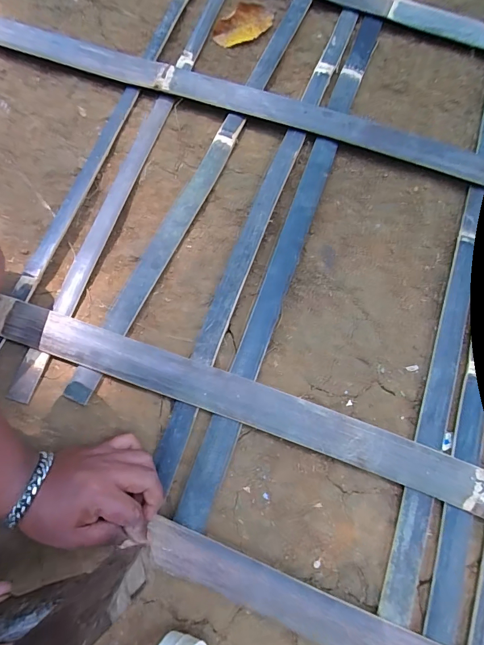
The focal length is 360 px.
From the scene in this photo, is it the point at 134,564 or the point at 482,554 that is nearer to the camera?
the point at 134,564

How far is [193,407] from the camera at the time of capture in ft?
1.345

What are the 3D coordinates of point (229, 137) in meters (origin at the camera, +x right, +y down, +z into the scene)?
(-0.018, -0.266, 0.523)

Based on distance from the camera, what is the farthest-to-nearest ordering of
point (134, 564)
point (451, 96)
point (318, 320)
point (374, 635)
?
point (451, 96) → point (318, 320) → point (374, 635) → point (134, 564)

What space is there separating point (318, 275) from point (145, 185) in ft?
0.899

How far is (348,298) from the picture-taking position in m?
0.462

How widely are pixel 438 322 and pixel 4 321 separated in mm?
522

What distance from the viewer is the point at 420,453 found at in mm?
384

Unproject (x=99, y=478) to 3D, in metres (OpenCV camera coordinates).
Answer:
(-0.131, 0.144, 0.335)

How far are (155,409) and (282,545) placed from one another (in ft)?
0.648

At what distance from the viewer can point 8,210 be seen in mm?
512

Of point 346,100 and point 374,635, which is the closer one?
point 374,635

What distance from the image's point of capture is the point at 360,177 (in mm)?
525

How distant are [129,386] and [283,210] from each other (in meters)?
0.307

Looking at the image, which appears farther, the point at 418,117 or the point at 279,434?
the point at 418,117

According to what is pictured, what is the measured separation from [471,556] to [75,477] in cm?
40.0

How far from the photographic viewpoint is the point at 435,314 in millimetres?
461

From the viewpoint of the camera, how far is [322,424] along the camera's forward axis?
0.392m

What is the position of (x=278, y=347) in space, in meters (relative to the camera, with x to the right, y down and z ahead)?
(0.044, 0.030, 0.443)

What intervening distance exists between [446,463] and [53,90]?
0.734 metres

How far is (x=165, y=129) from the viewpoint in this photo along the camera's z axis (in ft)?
1.774

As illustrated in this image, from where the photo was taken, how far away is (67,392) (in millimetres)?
420

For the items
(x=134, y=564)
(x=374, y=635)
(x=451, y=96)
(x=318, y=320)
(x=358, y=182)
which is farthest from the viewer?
(x=451, y=96)
